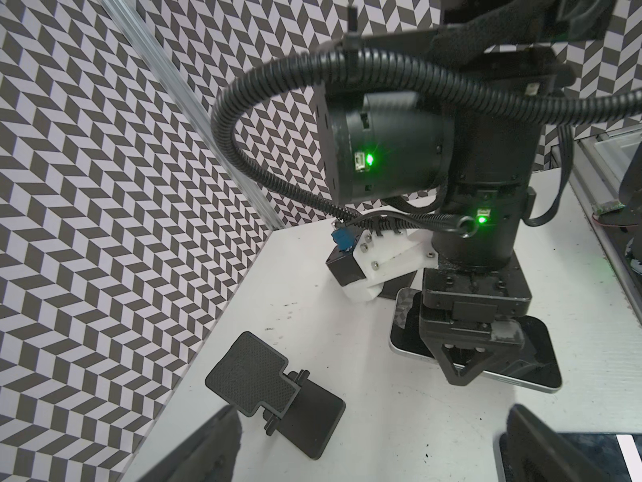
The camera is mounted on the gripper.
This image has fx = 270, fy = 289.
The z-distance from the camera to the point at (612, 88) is 398 millimeters.
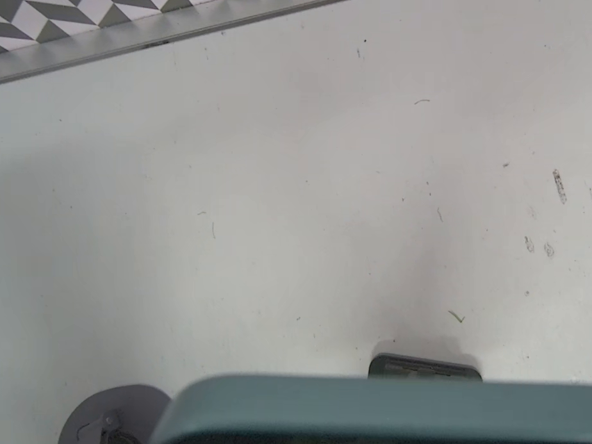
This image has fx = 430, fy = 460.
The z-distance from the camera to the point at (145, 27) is 356 millimeters.
